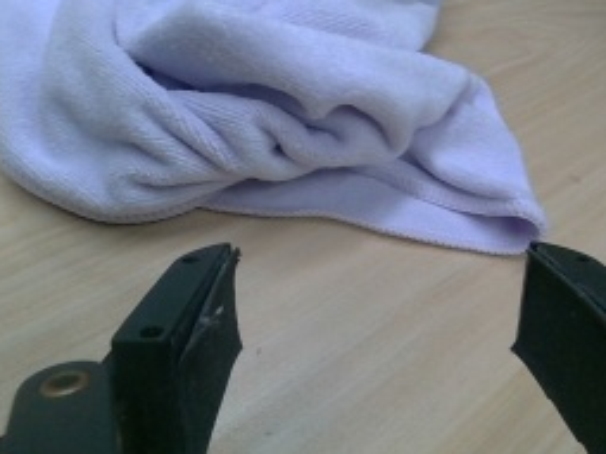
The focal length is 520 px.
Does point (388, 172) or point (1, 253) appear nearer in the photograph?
point (1, 253)

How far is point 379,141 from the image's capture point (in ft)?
0.624

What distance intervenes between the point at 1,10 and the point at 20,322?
144 millimetres

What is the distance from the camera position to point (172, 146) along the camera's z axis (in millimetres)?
170

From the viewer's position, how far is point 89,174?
0.582 ft

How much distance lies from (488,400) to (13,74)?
0.679 ft

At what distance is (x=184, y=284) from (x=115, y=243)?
0.097m

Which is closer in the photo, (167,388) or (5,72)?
(167,388)

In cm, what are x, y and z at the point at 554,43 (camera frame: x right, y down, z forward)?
(16.0, -11.6, 32.3)

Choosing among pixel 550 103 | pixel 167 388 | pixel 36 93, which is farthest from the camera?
pixel 550 103

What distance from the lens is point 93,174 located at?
0.177 metres

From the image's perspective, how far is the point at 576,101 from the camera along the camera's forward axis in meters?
0.283

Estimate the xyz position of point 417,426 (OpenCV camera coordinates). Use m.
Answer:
(0.035, 0.060, 0.151)

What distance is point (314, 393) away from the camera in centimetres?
15.2

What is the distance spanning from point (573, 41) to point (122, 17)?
0.928 feet

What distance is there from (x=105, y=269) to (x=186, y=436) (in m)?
0.107

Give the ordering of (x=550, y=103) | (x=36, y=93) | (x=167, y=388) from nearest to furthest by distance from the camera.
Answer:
(x=167, y=388) → (x=36, y=93) → (x=550, y=103)

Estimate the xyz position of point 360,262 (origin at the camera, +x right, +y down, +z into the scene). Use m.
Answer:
(0.021, 0.013, 0.186)

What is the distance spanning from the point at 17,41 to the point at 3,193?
0.073m

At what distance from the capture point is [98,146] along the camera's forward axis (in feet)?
0.587

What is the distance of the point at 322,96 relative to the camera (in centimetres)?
16.9

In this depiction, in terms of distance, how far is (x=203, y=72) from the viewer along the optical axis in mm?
174

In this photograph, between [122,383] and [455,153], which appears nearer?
[122,383]
